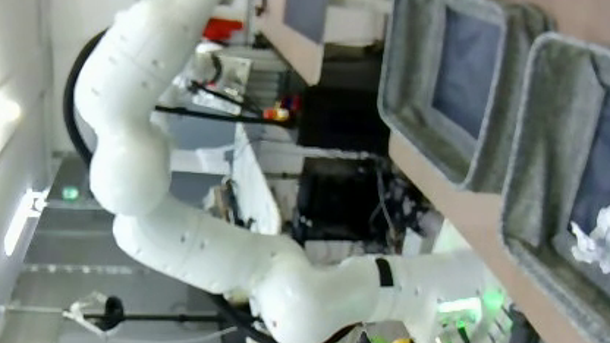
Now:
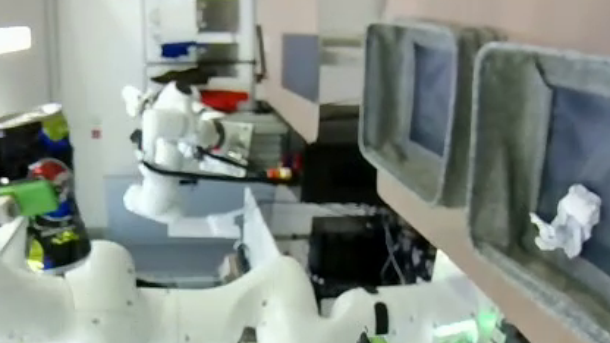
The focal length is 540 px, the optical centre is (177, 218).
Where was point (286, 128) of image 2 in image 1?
[286, 66]
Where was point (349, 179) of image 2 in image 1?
[348, 126]
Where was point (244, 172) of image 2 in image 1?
[239, 109]
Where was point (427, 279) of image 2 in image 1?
[420, 234]
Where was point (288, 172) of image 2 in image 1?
[285, 113]
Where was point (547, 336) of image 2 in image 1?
out of view
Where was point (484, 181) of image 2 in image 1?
[523, 175]
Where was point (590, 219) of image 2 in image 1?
out of view
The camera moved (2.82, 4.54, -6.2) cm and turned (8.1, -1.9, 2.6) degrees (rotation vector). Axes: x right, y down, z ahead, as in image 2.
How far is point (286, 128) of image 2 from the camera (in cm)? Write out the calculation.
In image 1: (286, 66)
Lens distortion: too large to triangulate
Estimated depth ≈ 224.4 cm
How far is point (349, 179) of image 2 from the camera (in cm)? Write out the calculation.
In image 1: (348, 126)
Lens distortion: too large to triangulate
Estimated depth ≈ 193.8 cm
